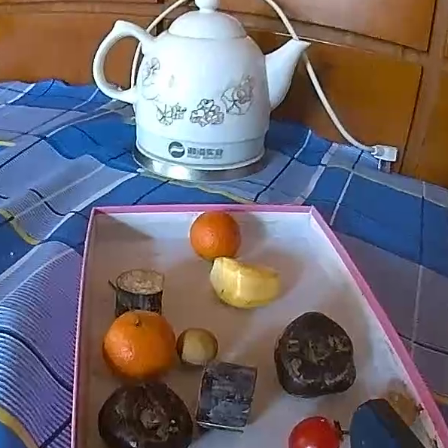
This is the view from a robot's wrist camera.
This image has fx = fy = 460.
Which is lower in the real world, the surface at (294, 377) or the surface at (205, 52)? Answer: surface at (294, 377)
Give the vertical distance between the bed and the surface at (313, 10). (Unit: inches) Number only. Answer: 7.1
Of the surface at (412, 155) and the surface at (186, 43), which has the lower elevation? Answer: surface at (412, 155)
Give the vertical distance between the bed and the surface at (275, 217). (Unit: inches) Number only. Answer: 0.8
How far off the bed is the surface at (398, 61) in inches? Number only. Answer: 5.4
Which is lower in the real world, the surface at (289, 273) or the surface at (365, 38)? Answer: surface at (289, 273)
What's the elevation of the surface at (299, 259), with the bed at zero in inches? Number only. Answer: 0.0
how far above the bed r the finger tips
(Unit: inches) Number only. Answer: 4.1
